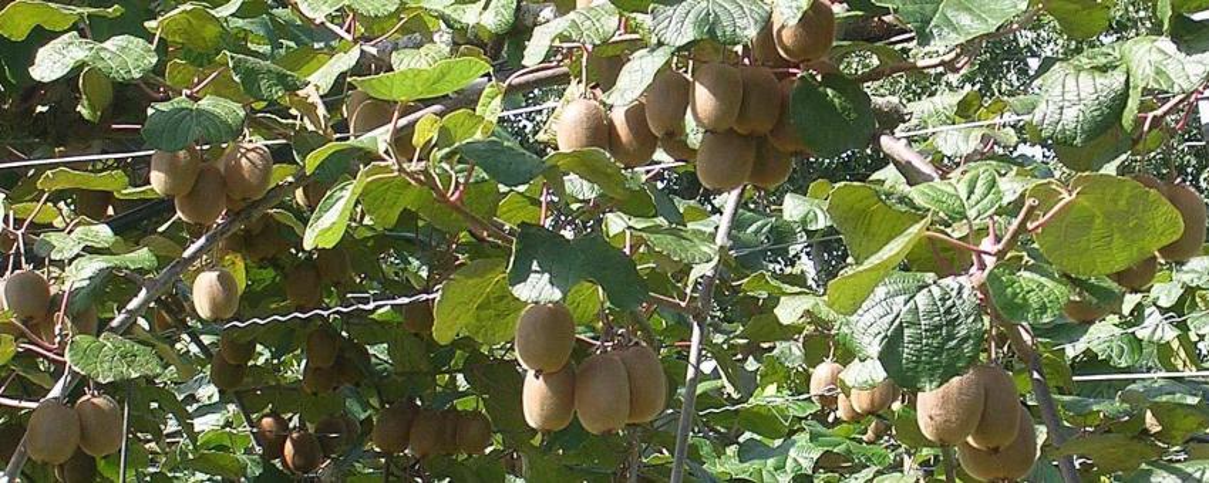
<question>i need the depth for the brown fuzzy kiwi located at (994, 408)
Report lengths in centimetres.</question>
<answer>Estimated at 180.3 centimetres.</answer>
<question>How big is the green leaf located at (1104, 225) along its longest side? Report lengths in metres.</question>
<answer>Best guess, 0.105 metres.</answer>
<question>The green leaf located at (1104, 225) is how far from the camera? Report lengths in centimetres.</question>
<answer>168.6 centimetres or so.</answer>
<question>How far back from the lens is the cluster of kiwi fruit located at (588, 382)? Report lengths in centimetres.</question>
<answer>193.6 centimetres from the camera.</answer>
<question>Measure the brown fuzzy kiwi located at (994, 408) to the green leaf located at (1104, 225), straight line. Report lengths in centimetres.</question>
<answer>The distance is about 19.0 centimetres.</answer>
